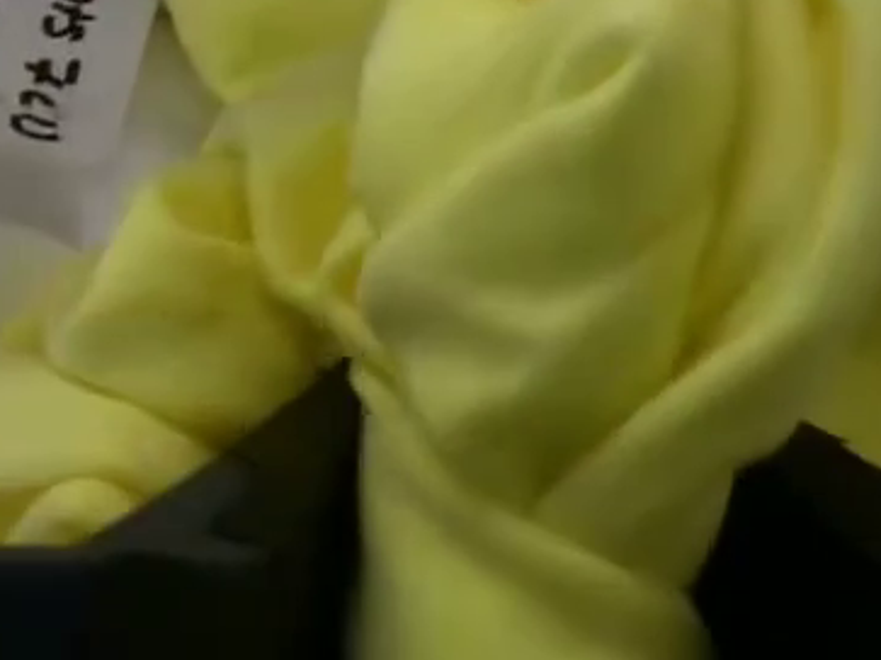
<question>The spot @ (637, 229): offset from the fingertips, in the hand frame (inches)?</question>
<answer>right: 0.3, up: 1.3, back: 1.2</answer>
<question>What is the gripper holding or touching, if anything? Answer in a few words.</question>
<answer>Soft yellow material</answer>
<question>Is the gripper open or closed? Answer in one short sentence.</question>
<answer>The gripper is open, with a gap between its dark fingers.</answer>
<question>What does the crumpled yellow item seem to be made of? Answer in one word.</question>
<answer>Fabric</answer>
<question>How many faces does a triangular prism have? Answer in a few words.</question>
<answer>Five faces</answer>
